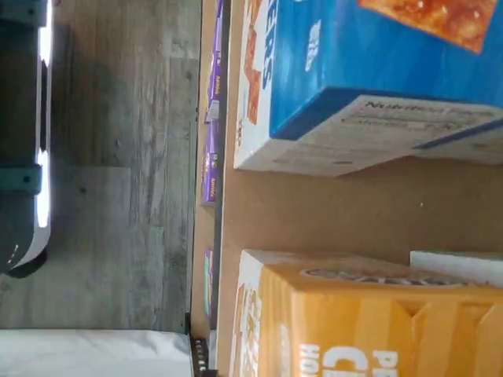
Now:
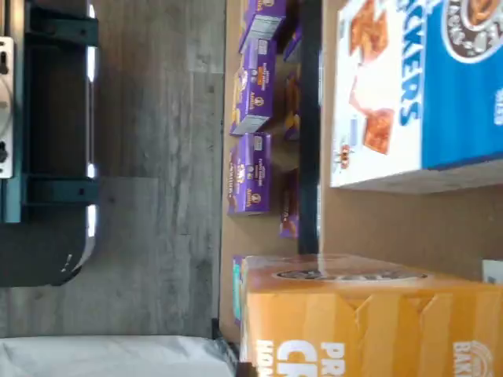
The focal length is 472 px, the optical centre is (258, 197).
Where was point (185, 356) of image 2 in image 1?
[154, 351]
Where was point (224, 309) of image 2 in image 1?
[196, 304]
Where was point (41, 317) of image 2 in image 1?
[9, 309]
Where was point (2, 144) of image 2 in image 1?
out of view
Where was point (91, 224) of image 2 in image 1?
[41, 213]
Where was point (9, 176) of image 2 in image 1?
out of view
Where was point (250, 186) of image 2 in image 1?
[213, 175]
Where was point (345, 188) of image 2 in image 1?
[245, 168]
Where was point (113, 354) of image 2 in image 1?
[81, 348]
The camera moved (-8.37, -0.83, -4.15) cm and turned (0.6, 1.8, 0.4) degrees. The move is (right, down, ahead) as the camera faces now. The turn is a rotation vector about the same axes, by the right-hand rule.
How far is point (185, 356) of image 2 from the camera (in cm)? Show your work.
Match in image 1: (154, 351)
Lens distortion: small
With the camera's turn undone = (154, 351) rotated by (-0.6, -1.8, -0.4) degrees = (139, 358)
Shift in x = 139 - 185 = -46 px
Pixels from centre = 139 - 258 = -119 px
Depth = (focal length * move right - pixels from centre * move ahead) / shift = (472 * (-8.37) - (-119) * (-4.15)) / (-46) = (-3950.64 - 493.85) / (-46) = -4444.49 / (-46) = 96.6 cm
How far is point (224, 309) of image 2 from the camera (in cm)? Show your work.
Match in image 1: (196, 304)
Lens distortion: small
With the camera's turn undone = (196, 304) rotated by (-0.6, -1.8, -0.4) degrees = (181, 310)
Shift in x = 181 - 224 = -43 px
Pixels from centre = 181 - 258 = -77 px
Depth = (focal length * move right - pixels from centre * move ahead) / shift = (472 * (-8.37) - (-77) * (-4.15)) / (-43) = (-3950.64 - 319.55) / (-43) = -4270.19 / (-43) = 99.3 cm
